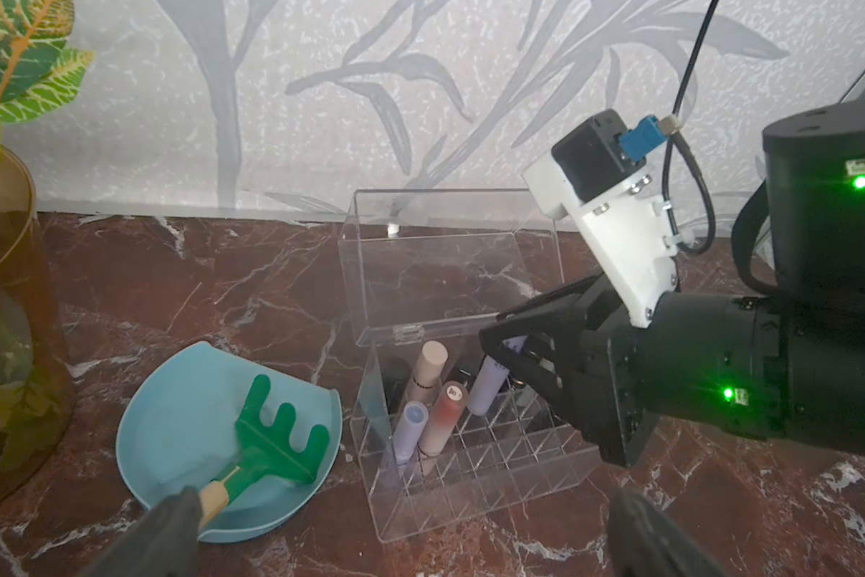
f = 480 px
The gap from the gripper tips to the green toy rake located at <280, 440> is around 275 millimetres.
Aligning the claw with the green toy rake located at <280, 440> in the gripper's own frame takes 85 millimetres left and 184 millimetres down.
